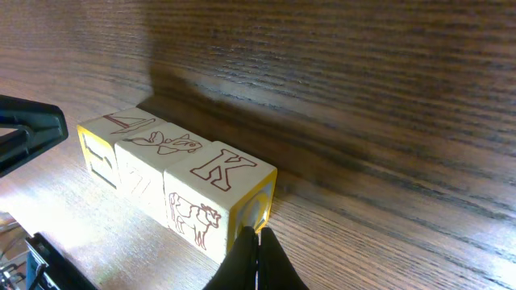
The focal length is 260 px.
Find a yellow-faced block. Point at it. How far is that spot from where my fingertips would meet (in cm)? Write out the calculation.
Where the fingertips would meet: at (255, 240), depth ≈ 9.5 cm
Yellow-faced block: at (108, 129), depth ≈ 11.6 cm
Forward = object depth - fingertip depth = 11.6 - 9.5 = 2.1 cm
Right of the fingertips ≈ -6.5 cm
Down from the fingertips ≈ -4.2 cm
Straight-line distance = √(forward² + right² + down²) = √(2.1² + (-6.5)² + (-4.2)²) = 8.0 cm
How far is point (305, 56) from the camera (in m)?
0.08
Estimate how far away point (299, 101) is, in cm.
8.6
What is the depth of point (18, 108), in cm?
10.6
